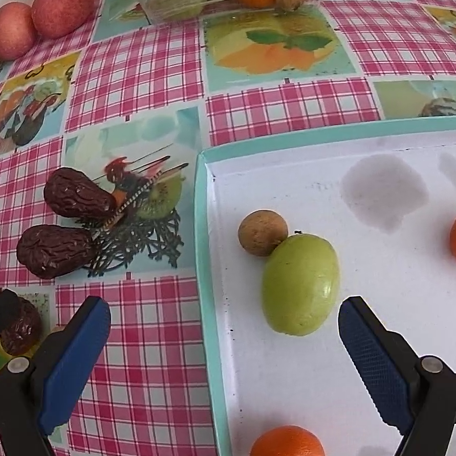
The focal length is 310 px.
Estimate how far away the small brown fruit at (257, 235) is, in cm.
16.4
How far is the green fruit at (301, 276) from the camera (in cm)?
14.6
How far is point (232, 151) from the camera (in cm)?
17.7
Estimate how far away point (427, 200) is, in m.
0.169
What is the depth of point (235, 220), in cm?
18.7
